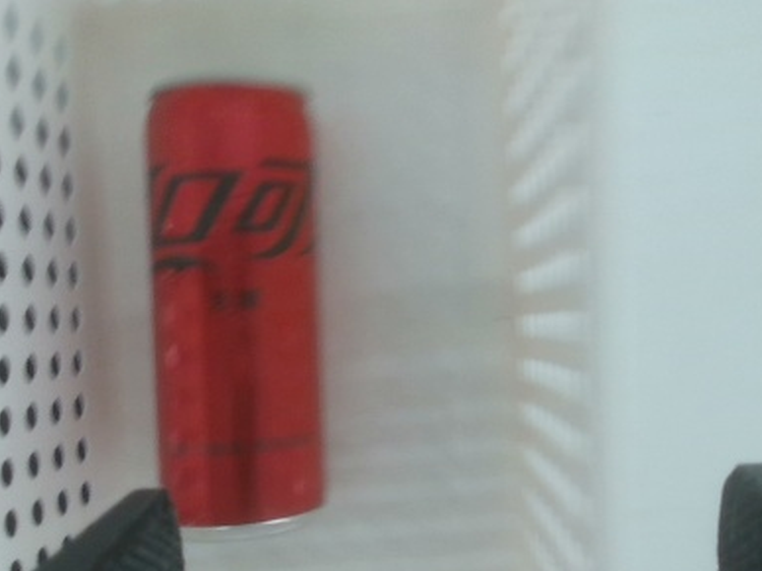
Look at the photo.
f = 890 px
The actual length of the red can located at (235, 300) is close to 12.9 cm.
To grasp the red can located at (235, 300), the gripper must open about 4.8 cm.
From the lens, the red can located at (235, 300) is about 26.1 cm away.
